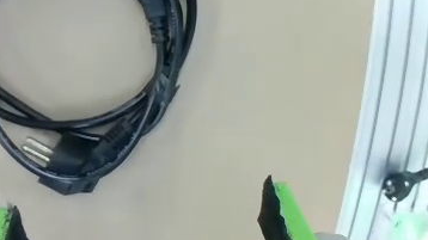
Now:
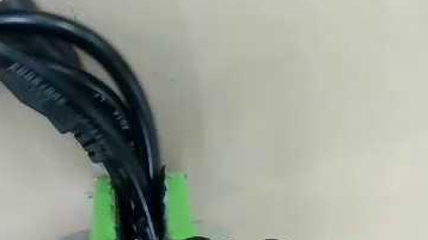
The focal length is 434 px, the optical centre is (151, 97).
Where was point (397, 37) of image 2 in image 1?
[323, 30]
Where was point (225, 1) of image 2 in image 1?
out of view
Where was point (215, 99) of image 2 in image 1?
[212, 33]
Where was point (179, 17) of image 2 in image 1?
out of view
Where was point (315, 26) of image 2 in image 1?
[273, 10]
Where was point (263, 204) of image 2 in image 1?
[226, 108]
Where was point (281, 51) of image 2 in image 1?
[252, 18]
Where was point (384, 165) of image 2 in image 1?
[306, 110]
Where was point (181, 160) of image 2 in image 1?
[186, 63]
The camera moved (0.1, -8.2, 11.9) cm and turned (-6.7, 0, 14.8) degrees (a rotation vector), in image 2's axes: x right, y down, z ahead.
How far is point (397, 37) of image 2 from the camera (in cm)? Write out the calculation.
In image 1: (323, 30)
Lens distortion: too large to triangulate
Estimated depth ≈ 15.0 cm
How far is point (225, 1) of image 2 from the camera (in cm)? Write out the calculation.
In image 1: out of view, so can't triangulate
Estimated depth ≈ 13.9 cm
